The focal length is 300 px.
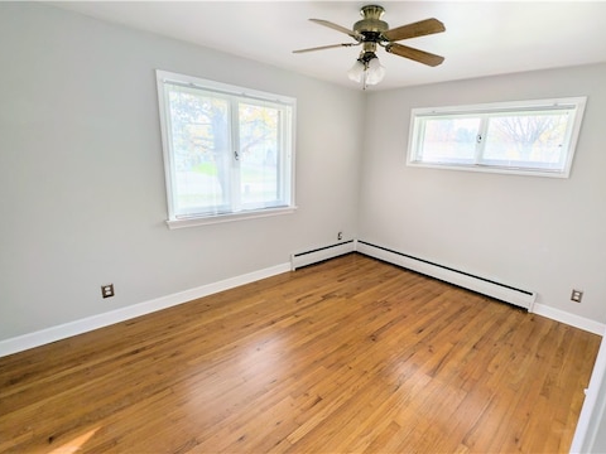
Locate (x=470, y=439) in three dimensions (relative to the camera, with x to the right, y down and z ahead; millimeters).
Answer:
(898, 1134, 1522)

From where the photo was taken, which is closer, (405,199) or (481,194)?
(481,194)

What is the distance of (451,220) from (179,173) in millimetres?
2813

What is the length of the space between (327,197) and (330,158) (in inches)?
19.6

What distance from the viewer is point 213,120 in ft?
9.43

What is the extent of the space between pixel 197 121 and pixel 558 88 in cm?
313

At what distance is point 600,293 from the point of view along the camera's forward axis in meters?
2.32

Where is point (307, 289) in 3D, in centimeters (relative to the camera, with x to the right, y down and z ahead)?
(7, 67, 325)

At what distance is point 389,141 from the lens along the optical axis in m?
3.81

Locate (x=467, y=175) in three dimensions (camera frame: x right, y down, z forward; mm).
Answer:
(1779, -548, 3063)

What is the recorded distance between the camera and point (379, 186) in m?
4.03

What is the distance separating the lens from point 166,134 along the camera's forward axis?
2621mm

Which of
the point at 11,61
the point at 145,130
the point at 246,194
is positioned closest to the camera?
the point at 11,61

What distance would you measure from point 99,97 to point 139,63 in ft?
1.29

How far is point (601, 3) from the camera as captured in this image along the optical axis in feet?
4.63

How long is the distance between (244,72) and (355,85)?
1393mm

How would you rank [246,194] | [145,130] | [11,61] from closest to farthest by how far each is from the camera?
[11,61] → [145,130] → [246,194]

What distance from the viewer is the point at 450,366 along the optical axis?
2045 millimetres

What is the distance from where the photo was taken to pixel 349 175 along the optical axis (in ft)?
13.4

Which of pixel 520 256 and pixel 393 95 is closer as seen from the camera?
pixel 520 256

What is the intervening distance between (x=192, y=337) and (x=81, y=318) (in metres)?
0.86

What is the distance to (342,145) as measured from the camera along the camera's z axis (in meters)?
3.89

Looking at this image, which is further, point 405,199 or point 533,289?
point 405,199
